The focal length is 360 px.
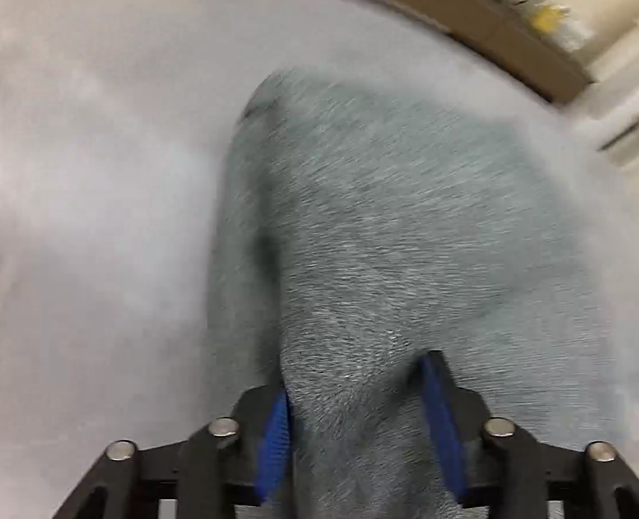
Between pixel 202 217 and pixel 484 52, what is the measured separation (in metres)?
1.510

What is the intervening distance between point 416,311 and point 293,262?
47mm

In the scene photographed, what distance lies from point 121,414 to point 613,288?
522mm

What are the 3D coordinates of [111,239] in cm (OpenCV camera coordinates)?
(-11.0, -1.1, 16.7)

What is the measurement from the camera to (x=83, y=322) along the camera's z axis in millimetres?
145

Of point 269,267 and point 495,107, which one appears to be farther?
point 495,107

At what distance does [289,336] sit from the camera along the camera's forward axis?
10.9 centimetres

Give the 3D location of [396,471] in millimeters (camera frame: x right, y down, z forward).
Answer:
(23, 69, 100)

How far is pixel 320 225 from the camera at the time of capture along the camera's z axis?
129 millimetres

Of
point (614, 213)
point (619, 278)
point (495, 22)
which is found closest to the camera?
point (619, 278)

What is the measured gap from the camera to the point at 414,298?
0.414 feet

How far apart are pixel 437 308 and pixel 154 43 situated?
28.2 centimetres

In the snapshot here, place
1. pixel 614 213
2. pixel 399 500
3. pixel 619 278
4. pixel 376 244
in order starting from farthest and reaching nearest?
pixel 614 213
pixel 619 278
pixel 376 244
pixel 399 500

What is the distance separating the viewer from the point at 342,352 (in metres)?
0.109

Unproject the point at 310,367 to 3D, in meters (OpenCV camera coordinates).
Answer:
(-0.003, 0.032, 0.104)

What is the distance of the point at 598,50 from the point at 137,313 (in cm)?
218.8

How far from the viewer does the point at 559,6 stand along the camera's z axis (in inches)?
44.31

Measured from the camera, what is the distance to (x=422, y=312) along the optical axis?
125 mm

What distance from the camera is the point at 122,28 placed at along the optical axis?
0.730ft

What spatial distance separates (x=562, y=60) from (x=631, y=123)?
54.3 centimetres

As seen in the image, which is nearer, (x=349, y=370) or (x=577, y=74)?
(x=349, y=370)

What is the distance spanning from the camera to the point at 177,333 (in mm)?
162

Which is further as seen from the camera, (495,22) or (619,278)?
(495,22)
